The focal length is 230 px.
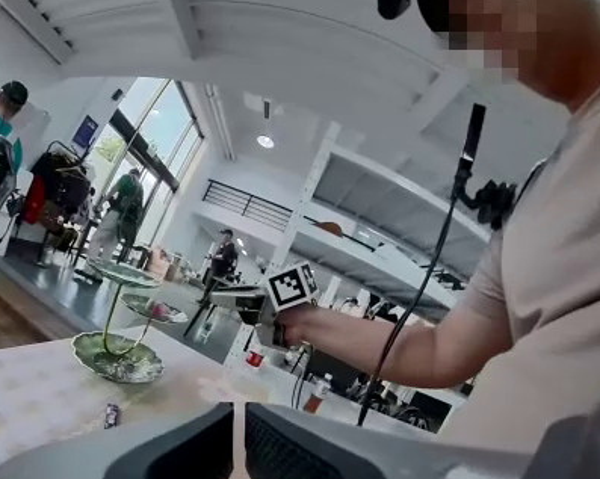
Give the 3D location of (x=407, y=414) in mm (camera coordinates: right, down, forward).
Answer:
(1090, 1529, 1711)

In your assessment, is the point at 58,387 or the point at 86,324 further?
the point at 86,324

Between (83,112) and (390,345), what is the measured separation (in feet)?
13.732

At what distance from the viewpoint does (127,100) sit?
3273 millimetres

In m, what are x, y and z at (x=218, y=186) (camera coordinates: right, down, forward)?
(-2.519, -1.764, 7.068)

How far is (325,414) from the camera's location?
3.073ft

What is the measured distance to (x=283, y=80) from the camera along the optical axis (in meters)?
1.832

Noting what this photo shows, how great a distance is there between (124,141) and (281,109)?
137.93 inches

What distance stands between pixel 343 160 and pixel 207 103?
572.2cm

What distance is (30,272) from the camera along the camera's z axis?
1.363m

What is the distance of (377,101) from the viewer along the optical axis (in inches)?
72.82

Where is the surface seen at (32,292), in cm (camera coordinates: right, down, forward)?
(-238.9, 33.6, 116.1)

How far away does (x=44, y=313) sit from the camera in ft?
3.477

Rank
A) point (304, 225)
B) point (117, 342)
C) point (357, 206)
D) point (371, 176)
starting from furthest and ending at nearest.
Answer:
point (357, 206), point (371, 176), point (304, 225), point (117, 342)

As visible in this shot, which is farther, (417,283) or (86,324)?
(86,324)

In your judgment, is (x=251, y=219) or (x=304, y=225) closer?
(x=304, y=225)

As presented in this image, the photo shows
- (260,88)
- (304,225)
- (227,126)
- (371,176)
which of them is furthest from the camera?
(227,126)

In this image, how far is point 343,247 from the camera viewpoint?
3.259ft

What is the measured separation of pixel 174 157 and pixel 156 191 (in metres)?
1.112

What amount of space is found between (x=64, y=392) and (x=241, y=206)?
23.132ft

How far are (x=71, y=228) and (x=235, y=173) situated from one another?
17.442ft

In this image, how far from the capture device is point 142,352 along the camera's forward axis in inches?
19.67

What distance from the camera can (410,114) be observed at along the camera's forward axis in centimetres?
185.3
